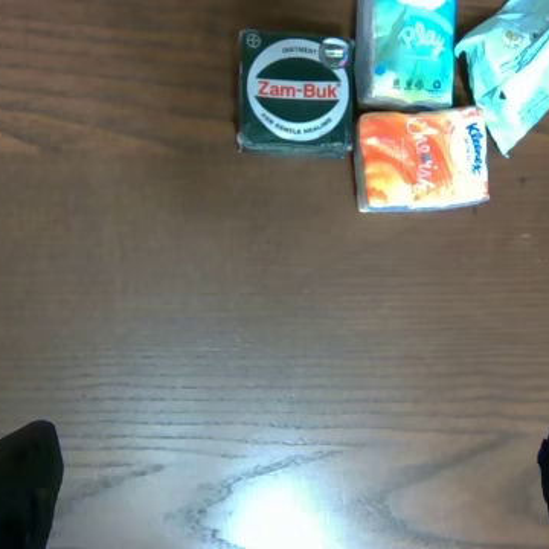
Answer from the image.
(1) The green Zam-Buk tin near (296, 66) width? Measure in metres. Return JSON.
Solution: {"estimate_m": 0.062}
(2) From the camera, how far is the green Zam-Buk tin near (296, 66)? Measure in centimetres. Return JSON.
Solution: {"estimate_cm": 26.9}
